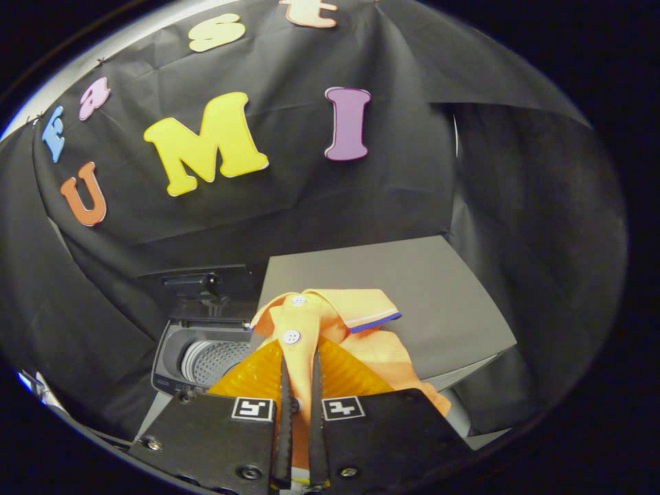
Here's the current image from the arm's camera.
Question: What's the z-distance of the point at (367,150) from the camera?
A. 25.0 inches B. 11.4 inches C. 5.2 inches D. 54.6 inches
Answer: A.

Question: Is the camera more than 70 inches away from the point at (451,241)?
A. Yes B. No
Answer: B.

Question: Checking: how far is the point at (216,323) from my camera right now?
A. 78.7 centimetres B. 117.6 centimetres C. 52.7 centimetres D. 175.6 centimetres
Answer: C.

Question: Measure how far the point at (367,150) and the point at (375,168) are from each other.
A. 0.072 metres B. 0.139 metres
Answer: A.

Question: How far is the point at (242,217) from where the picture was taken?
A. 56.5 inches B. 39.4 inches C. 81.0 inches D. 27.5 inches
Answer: D.

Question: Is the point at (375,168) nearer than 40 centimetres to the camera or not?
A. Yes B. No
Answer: B.

